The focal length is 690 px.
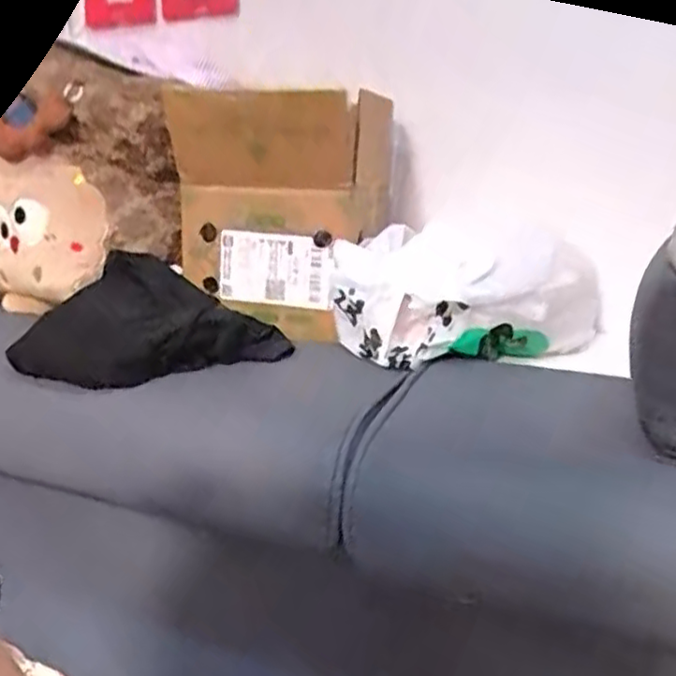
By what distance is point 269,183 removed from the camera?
69.1cm

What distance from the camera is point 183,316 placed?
0.66 meters

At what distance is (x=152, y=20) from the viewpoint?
925mm

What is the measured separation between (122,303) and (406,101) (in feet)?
1.18

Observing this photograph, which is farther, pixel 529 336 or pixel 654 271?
pixel 529 336

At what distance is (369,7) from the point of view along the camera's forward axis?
72.5 cm

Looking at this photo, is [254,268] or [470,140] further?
[254,268]

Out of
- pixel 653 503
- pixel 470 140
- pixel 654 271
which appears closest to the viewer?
pixel 654 271

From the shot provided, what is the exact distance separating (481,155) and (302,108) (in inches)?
7.81

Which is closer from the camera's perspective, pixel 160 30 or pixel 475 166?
pixel 475 166

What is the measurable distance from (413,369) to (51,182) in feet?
1.51

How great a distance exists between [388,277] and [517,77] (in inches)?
11.60

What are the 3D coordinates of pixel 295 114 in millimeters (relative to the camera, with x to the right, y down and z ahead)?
(-41, -216, 665)

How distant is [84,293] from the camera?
679 mm

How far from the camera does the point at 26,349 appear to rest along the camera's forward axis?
2.050 feet

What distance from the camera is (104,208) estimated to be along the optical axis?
75.9 centimetres

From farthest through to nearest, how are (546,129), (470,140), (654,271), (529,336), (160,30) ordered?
(160,30), (529,336), (470,140), (654,271), (546,129)

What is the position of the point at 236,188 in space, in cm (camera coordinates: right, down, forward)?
(-10.3, -15.1, 69.6)

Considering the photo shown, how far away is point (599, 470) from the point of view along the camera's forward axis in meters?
0.51

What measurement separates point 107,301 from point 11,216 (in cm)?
20.4

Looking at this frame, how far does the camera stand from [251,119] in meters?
0.68

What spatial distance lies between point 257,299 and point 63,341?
0.656ft

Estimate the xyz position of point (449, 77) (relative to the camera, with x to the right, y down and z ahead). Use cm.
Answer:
(9.4, -21.9, 57.5)
